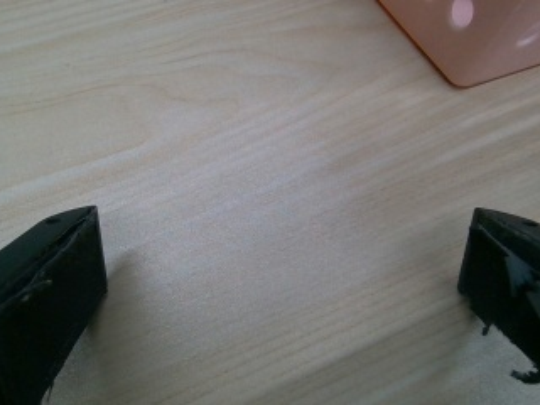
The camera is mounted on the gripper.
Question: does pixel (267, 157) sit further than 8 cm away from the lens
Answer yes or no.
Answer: yes

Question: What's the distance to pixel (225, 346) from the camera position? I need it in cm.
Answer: Roughly 9.5 cm.

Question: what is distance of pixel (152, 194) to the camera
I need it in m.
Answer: About 0.113 m from the camera.

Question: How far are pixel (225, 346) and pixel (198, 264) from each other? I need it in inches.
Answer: Roughly 0.9 in in a straight line.

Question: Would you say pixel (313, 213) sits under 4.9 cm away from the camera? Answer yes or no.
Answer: no

